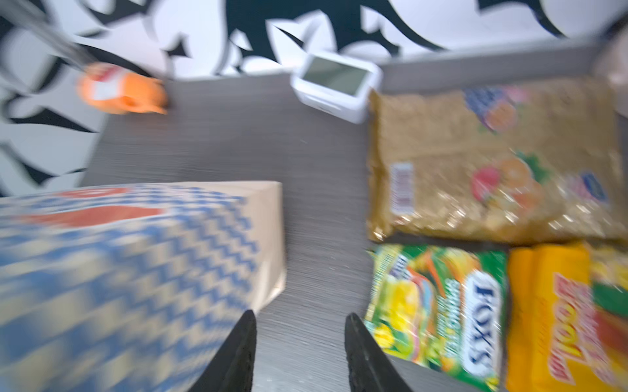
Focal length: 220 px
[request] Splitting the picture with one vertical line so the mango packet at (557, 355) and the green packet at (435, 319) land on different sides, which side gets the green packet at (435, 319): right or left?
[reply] Left
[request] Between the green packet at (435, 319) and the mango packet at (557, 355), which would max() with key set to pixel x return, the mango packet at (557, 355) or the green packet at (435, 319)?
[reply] The mango packet
